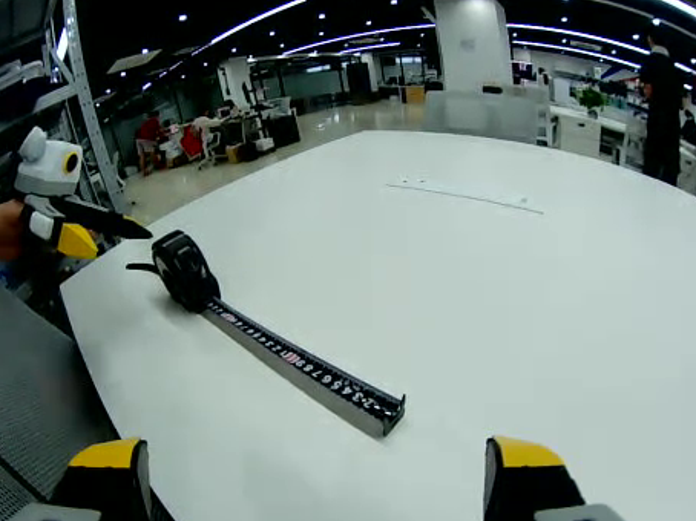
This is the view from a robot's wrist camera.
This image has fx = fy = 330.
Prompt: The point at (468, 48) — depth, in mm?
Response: Its depth is about 4537 millimetres.

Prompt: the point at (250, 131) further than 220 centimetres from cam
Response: yep

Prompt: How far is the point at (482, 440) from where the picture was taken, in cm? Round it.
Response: I'd estimate 18 centimetres.

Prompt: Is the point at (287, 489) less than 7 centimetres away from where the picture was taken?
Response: nope

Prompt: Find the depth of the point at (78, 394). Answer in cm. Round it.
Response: 24 centimetres, roughly.

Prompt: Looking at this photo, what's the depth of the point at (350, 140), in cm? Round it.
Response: Depth: 107 centimetres.

